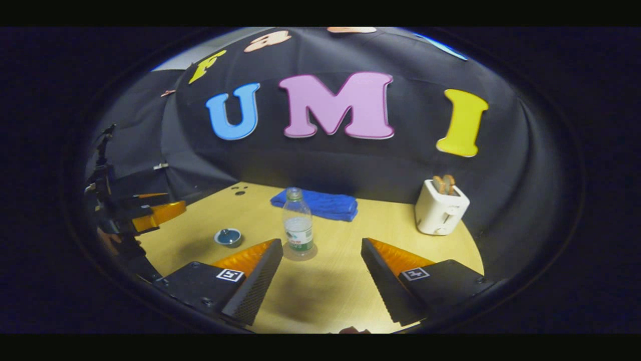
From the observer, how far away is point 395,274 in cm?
8.3

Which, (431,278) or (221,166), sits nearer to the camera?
(431,278)

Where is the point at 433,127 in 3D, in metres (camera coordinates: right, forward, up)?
(0.379, 0.394, 0.253)

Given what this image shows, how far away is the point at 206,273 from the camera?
68 millimetres

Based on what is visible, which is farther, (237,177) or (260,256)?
(237,177)

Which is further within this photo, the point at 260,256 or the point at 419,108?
the point at 419,108

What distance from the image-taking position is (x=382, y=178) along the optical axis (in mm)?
565

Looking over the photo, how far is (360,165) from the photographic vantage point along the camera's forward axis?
22.21 inches

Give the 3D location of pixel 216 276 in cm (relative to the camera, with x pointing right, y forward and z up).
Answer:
(-5.6, 6.9, -5.0)

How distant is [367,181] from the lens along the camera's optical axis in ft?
1.930

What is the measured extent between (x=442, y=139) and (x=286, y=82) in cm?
57.5

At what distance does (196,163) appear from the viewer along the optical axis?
722 millimetres

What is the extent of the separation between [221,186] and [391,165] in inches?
34.24

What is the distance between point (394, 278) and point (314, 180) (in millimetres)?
591

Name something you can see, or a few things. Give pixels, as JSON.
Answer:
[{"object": "uncapped water bottle", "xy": [298, 223]}, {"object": "coaster", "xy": [300, 254]}]

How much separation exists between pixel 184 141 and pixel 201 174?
0.244 m

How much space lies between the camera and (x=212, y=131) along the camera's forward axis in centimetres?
63.9

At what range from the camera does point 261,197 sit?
0.660 m
